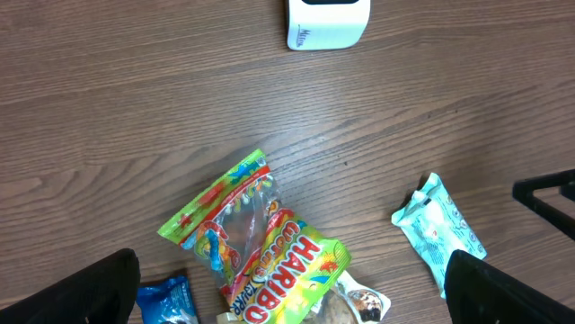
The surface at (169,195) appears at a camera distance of 0.337 meters.
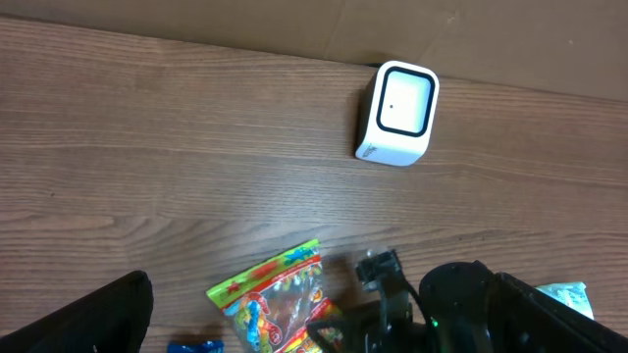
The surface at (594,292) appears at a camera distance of 0.496 meters.
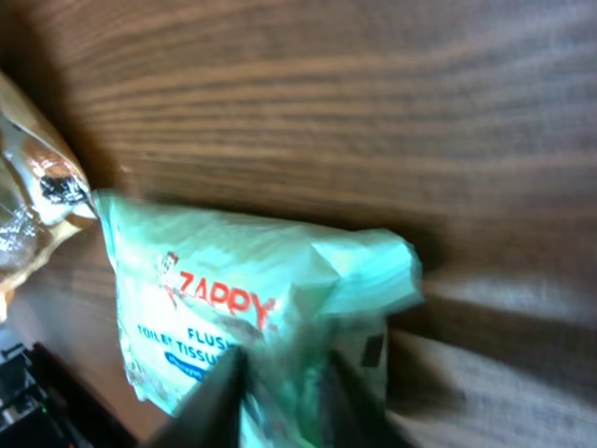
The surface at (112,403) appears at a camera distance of 0.338 meters.
